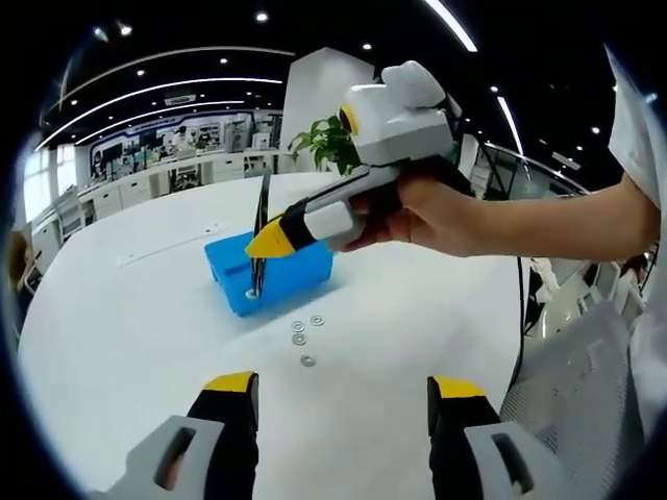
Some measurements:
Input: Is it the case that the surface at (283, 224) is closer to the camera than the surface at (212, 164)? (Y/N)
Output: Y
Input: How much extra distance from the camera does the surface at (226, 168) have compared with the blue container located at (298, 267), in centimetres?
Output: 179.4 cm behind.
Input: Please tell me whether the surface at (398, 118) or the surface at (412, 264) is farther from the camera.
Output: The farther one is the surface at (412, 264).
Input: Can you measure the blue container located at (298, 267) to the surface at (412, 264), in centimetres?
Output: My estimate is 23.1 cm.
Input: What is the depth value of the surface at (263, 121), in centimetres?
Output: 390.0 cm from the camera.
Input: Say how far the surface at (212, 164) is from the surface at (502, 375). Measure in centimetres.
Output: Looks like 281.4 cm.
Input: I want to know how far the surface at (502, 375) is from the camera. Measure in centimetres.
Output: Maybe 20.7 cm.
